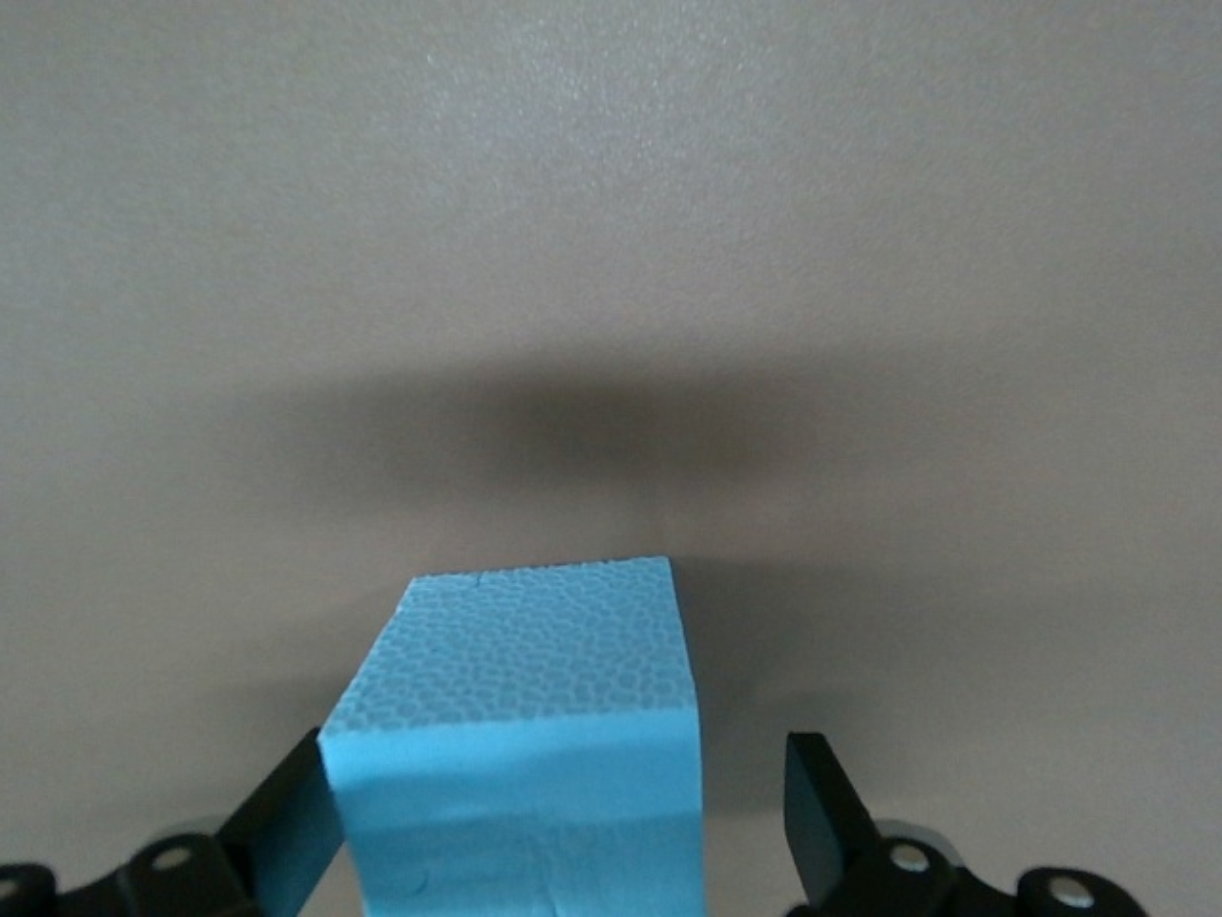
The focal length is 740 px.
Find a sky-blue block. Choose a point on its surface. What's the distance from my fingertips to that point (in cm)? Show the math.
Where the fingertips would meet: at (570, 746), depth ≈ 16.4 cm
Sky-blue block: at (510, 740), depth ≈ 11.1 cm
Ahead = object depth - fingertip depth = 11.1 - 16.4 = -5.3 cm
Right of the fingertips ≈ -0.6 cm
Down from the fingertips ≈ -2.1 cm
Straight-line distance = sqrt(ahead^2 + right^2 + down^2) = sqrt((-5.3)^2 + (-0.6)^2 + (-2.1)^2) = 5.7 cm
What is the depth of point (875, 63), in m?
0.14
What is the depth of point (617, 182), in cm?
14.8
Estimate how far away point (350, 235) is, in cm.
15.0
